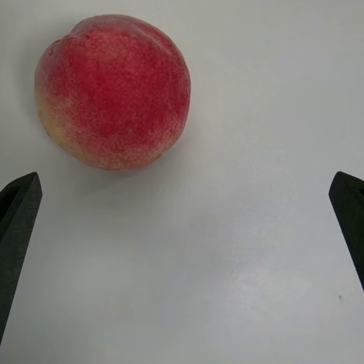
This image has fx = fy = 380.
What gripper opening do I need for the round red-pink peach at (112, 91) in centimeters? 7.0 centimetres.
